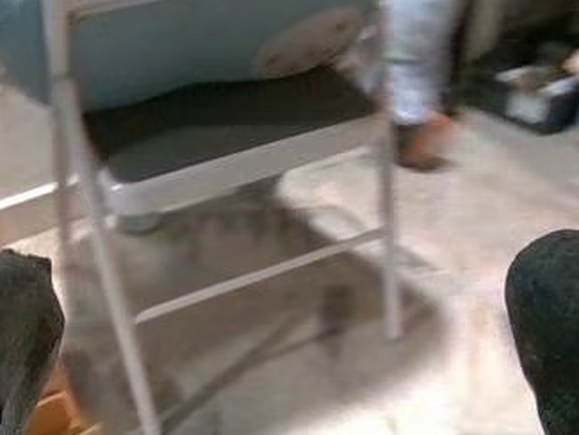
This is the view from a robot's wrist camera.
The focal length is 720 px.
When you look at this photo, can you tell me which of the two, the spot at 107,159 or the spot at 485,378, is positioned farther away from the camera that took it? The spot at 485,378
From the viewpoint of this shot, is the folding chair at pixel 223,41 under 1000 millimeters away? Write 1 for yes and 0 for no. 1
